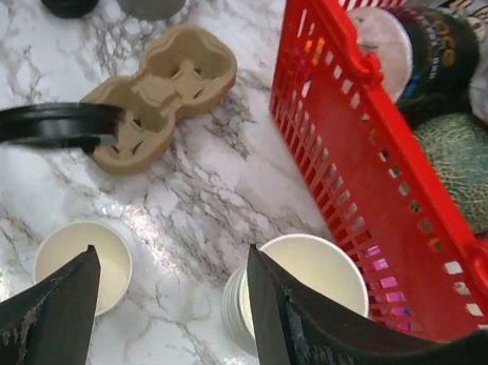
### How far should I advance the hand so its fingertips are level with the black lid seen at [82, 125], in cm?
That'd be 11.5 centimetres.

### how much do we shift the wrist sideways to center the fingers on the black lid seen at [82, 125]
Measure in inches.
2.2 inches left, approximately.

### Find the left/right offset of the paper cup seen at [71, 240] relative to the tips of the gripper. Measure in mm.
Close to 106 millimetres left.

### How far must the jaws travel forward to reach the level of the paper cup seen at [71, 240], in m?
About 0.151 metres along the axis.

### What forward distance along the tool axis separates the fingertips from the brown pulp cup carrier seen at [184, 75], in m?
0.398 metres from the fingertips.

